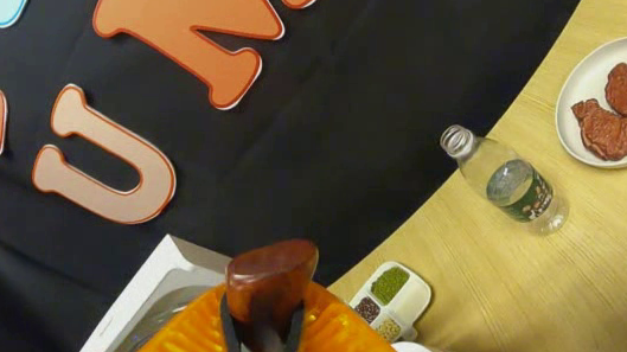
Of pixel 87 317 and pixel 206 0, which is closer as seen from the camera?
pixel 206 0

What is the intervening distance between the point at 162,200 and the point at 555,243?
2.246 feet

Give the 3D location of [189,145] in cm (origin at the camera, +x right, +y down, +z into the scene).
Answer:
(-22.1, -5.9, 65.0)

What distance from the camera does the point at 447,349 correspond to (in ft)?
1.462

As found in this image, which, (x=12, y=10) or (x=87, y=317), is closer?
(x=12, y=10)

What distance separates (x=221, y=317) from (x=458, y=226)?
53.3 centimetres

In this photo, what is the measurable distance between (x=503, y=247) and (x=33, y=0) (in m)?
0.879

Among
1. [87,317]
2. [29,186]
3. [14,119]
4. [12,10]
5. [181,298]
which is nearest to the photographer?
[181,298]

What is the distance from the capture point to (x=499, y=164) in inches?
13.76

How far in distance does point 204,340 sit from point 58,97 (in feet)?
2.230

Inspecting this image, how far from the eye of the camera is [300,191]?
2.381 feet

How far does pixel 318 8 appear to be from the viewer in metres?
0.531

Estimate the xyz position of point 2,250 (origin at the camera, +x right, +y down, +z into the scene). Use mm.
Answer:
(-771, 268, 725)

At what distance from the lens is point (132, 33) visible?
1.702 feet

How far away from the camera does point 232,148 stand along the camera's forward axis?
0.660 meters

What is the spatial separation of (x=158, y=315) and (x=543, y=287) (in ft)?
1.348

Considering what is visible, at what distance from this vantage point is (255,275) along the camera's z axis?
108mm

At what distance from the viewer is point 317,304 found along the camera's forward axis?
124 millimetres

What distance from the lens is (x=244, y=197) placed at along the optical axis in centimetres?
72.6

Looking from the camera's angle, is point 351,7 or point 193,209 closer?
point 351,7

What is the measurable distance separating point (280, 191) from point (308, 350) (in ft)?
2.054

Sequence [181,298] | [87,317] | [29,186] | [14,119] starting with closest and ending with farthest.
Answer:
[181,298] < [14,119] < [29,186] < [87,317]

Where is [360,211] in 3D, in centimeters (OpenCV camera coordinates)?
(9.6, 8.3, 76.5)
